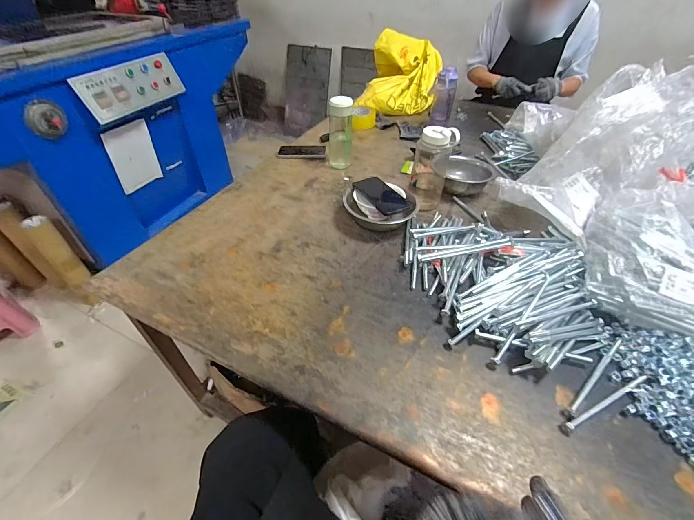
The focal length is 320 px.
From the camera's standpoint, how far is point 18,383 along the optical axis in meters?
1.26

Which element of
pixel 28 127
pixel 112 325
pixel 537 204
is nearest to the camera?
pixel 537 204

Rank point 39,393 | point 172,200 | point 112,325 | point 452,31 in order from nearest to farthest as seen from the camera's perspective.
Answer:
point 39,393 < point 112,325 < point 172,200 < point 452,31

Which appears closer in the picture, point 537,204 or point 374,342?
point 374,342

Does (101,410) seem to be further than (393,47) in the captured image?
No

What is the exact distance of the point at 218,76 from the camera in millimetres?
1791

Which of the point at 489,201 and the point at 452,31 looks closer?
the point at 489,201

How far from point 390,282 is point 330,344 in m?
0.19

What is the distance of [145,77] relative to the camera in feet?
4.51

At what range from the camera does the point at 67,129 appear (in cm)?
119.8

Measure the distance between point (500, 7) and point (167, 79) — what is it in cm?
154.5

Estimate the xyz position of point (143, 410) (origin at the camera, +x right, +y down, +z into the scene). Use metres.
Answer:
(-0.737, 0.549, 1.169)

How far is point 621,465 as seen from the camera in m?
0.44

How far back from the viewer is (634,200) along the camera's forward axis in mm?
662

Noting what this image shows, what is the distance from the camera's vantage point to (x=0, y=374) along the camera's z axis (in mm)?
1258

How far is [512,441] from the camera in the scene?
46.0cm

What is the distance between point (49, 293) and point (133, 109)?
956 millimetres

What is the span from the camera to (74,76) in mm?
1173

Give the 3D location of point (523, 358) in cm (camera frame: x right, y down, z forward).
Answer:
(30.1, 16.8, 54.8)

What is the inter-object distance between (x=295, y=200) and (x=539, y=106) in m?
0.81

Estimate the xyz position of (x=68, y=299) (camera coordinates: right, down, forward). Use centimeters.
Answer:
(-130.1, 18.5, 150.5)

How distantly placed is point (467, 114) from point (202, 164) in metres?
1.44

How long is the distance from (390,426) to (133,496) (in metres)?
1.03
